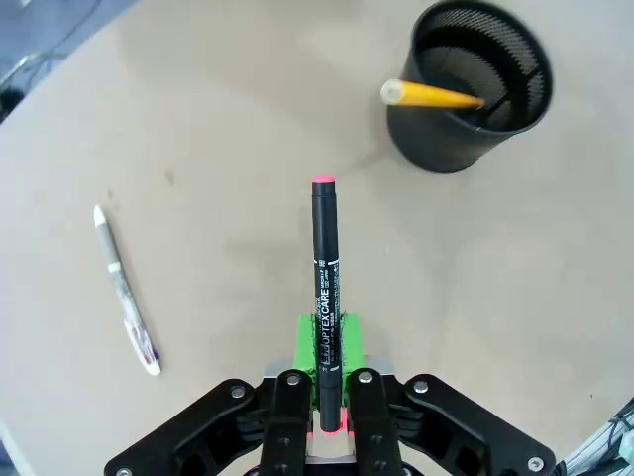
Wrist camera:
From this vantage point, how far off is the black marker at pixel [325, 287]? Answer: 13.7 cm
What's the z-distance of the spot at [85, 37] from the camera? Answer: 119.7 cm
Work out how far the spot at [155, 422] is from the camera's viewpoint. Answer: 26.0 cm
